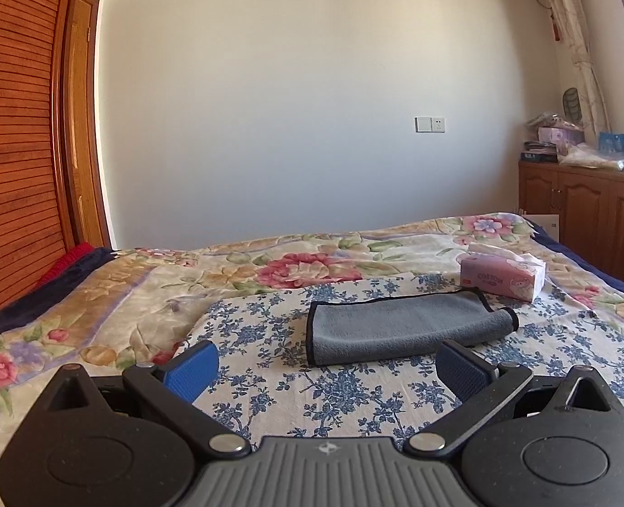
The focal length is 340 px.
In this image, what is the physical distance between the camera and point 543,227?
1493 millimetres

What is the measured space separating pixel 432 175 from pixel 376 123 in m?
0.428

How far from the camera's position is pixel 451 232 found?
103.6 cm

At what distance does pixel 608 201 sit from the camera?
101.9 centimetres

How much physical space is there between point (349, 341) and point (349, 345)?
0.015 m

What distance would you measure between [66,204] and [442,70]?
6.199 feet

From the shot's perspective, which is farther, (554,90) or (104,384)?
(554,90)

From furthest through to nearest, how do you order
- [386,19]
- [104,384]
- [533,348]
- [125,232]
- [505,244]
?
[125,232]
[386,19]
[505,244]
[533,348]
[104,384]

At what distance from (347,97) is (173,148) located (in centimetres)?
99.5

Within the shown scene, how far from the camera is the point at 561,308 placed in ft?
1.526

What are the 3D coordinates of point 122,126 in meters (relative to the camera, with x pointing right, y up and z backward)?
(-1.133, 0.757, -1.680)

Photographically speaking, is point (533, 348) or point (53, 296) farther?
point (53, 296)

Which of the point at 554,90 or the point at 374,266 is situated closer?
the point at 374,266

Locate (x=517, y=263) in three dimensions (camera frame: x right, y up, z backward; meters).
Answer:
(0.363, -0.014, -0.521)

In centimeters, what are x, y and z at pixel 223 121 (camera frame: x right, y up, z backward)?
(-48.7, 71.5, -169.8)

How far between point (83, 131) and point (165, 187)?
0.634m

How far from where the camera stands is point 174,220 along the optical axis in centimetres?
184.7

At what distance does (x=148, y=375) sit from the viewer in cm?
8.9

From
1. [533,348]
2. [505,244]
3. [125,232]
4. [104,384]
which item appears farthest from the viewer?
[125,232]

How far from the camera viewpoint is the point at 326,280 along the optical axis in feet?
2.536

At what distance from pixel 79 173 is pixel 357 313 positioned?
1.784m

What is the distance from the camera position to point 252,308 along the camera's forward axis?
61.6 cm

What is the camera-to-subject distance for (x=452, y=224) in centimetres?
106.9
